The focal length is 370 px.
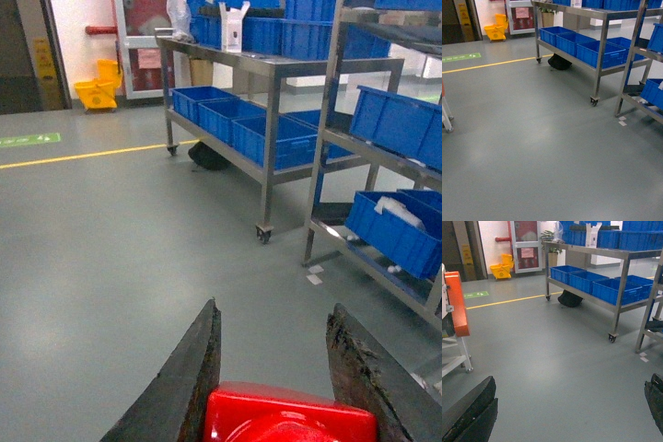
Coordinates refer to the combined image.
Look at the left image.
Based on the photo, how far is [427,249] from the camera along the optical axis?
1262 millimetres

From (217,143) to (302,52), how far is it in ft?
2.32

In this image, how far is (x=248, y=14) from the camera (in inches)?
80.33

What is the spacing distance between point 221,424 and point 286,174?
71.66 inches

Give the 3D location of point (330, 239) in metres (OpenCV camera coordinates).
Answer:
(0.470, 0.078, 1.558)

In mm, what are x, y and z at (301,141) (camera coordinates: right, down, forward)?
(402, -397, 1834)

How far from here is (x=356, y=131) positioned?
1373 mm

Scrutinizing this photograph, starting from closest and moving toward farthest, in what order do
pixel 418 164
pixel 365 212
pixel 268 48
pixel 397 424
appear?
pixel 397 424, pixel 418 164, pixel 365 212, pixel 268 48

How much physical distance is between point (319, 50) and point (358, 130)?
0.55m

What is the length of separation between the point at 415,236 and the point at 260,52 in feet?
4.36

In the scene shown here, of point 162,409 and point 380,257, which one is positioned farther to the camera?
point 380,257

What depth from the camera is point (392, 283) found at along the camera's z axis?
1287 mm

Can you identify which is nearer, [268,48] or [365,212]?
[365,212]

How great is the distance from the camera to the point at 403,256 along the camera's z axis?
1351 mm

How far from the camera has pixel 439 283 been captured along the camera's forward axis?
109.9 centimetres

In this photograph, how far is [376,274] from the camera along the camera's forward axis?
1.35 meters

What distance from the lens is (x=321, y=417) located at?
2.78 inches
